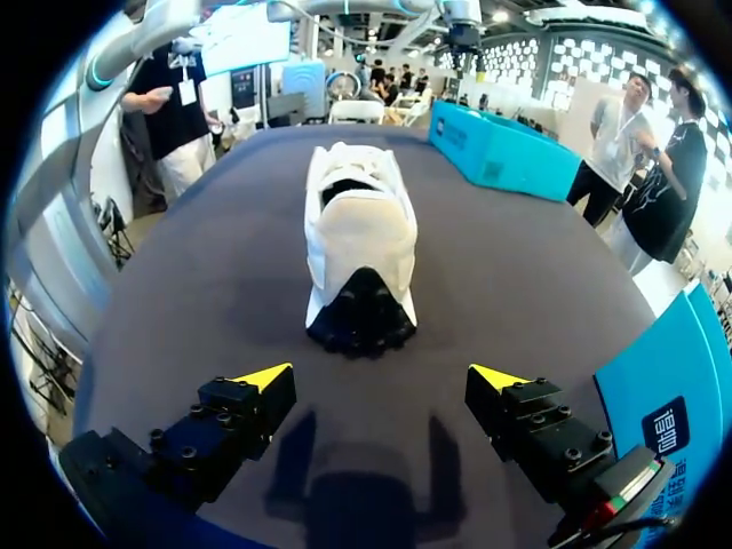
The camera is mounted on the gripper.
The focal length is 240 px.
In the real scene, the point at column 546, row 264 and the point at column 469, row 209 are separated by 15 cm, point to point.
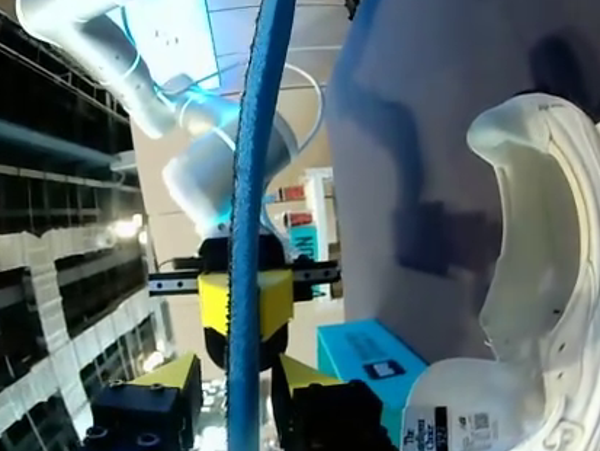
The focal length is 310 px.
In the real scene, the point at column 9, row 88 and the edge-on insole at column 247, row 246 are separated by 625 cm, point to point.
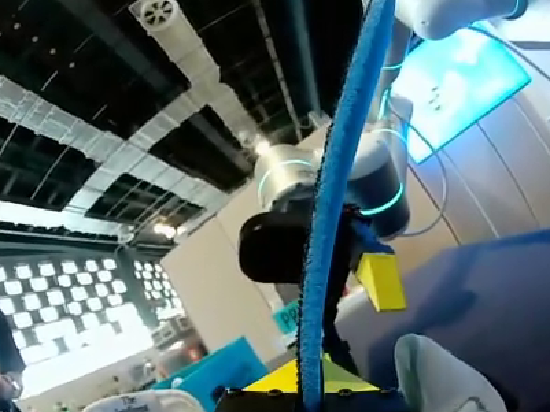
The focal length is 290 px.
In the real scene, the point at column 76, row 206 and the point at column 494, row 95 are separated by 739 cm, point to point.
